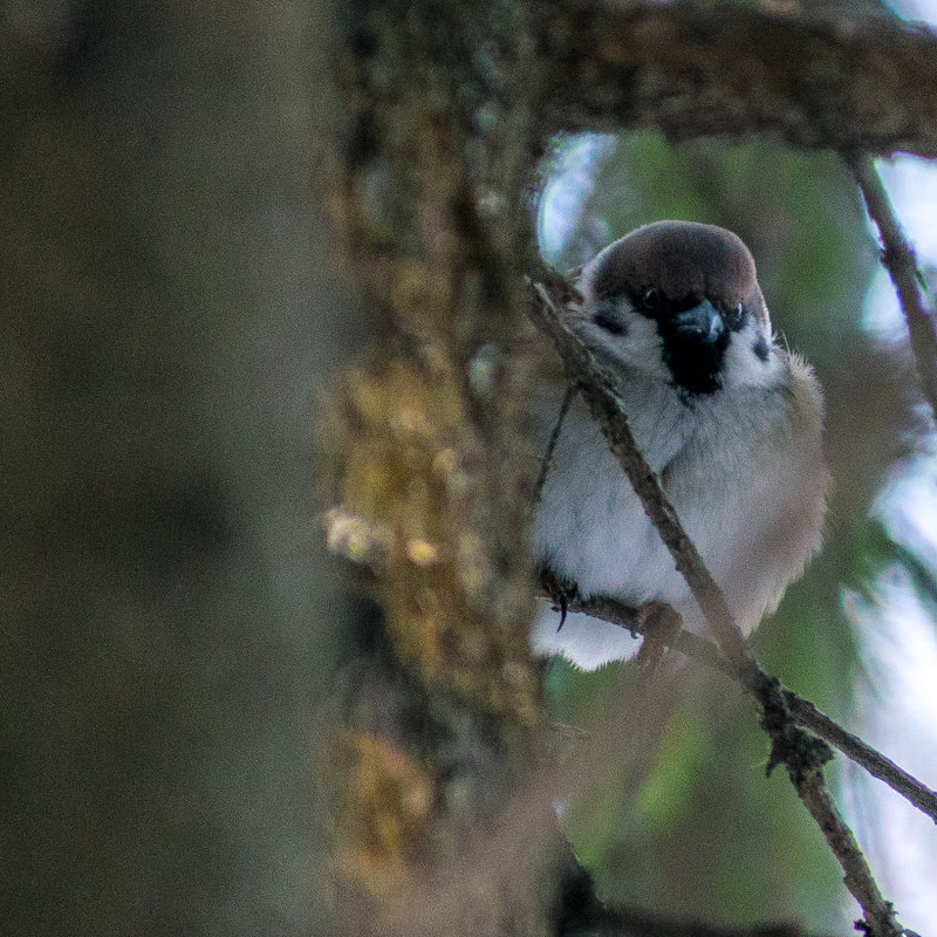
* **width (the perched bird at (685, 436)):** 56 mm
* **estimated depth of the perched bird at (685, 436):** 427 mm
